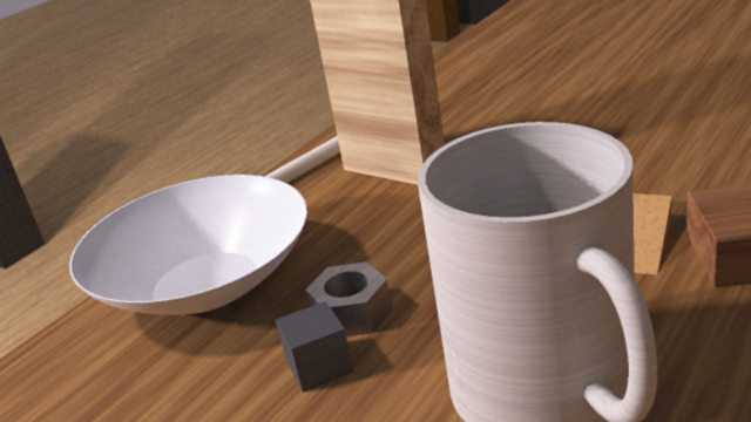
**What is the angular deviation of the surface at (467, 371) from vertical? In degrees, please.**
0°.

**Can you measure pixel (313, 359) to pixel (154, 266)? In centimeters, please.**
16.2 cm.

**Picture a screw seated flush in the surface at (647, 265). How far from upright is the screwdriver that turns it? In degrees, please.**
16°.

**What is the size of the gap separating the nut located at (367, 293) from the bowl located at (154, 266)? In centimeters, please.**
2.1 cm.

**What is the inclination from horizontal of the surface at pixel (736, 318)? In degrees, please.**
0°.

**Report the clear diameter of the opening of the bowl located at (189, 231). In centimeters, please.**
13.6 cm.

